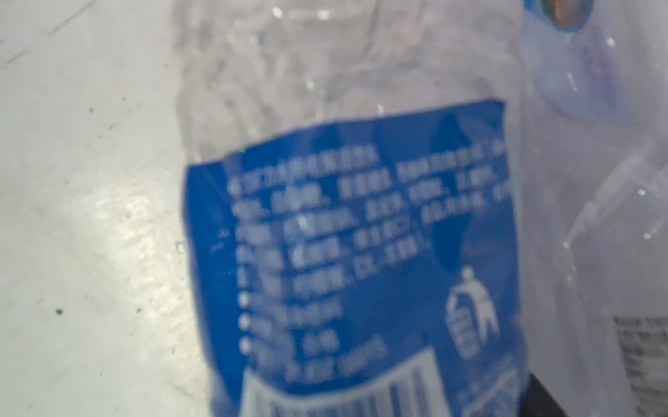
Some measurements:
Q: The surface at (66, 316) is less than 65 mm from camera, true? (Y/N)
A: N.
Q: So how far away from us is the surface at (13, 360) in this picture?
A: 115 mm.
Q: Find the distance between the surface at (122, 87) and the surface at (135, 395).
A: 75 mm.
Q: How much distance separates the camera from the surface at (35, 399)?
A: 116 mm.
